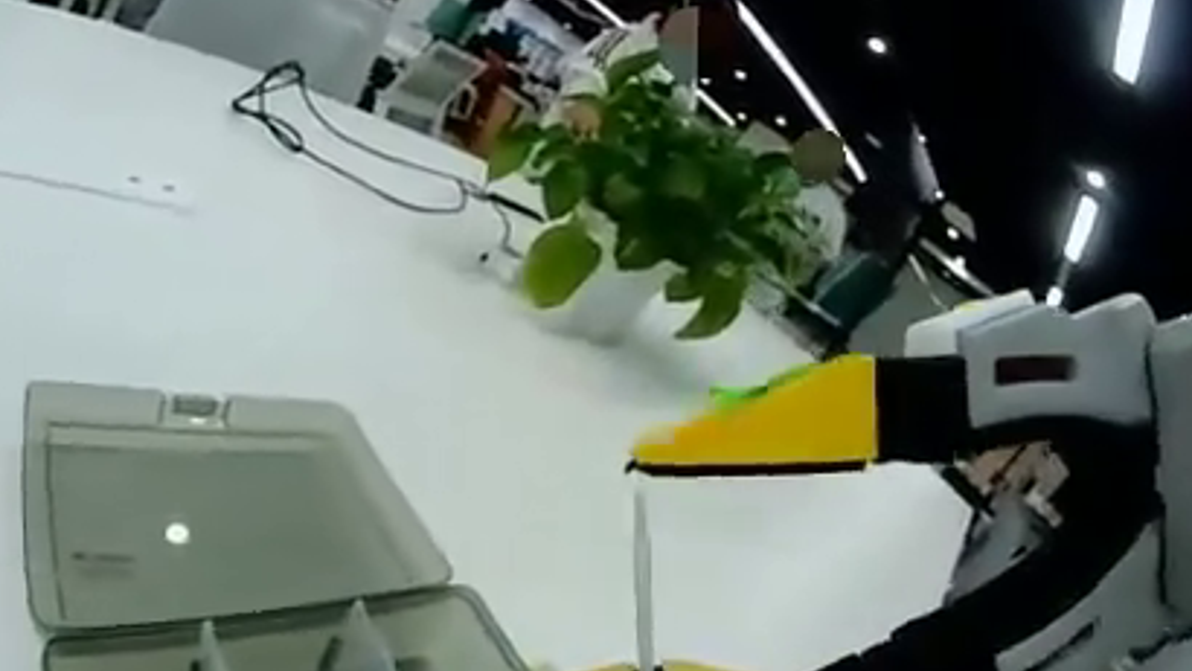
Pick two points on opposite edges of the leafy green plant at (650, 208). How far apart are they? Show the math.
True size ≈ 27.4 cm
Edge pixels: (523, 288), (745, 149)
Apparent size = sqrt((745 - 523)^2 + (288 - 149)^2) = 262 px
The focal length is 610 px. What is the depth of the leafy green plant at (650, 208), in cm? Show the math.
Depth = focal length * true size / apparent size = 610 * 27.4 / 262 = 63.8 cm
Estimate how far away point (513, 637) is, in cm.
27.3
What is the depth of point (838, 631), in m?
0.477
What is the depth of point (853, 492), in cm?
87.1
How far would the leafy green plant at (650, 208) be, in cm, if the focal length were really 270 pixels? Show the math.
Depth = focal length * true size / apparent size = 270 * 27.4 / 262 = 28.2 cm
